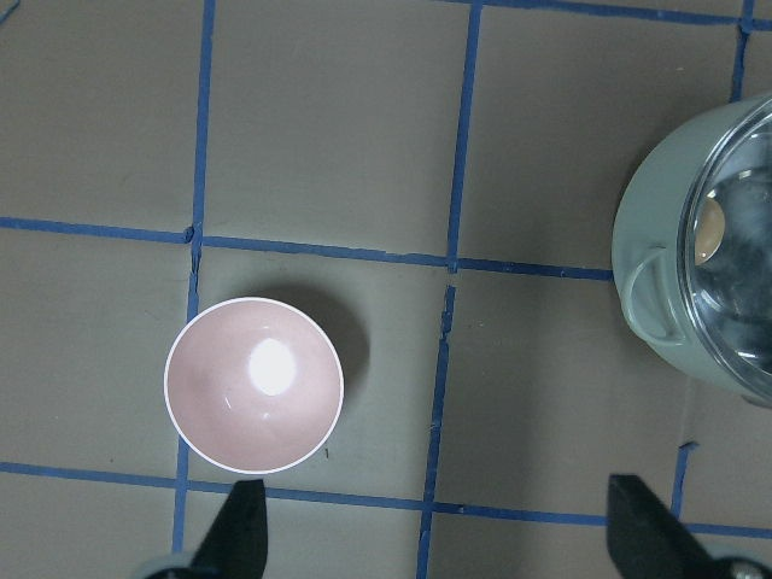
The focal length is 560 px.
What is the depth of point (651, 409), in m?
0.531
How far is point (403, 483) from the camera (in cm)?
54.0
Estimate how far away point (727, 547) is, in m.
0.542
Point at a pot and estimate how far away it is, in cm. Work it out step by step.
Location: (639, 230)
Endpoints: (691, 120), (691, 375)
Span in the image = 375 - 120 = 255 px
Real span: about 20.6 cm
Depth = focal length * real span / span in the image = 560 * 20.6 / 255 = 45.2 cm
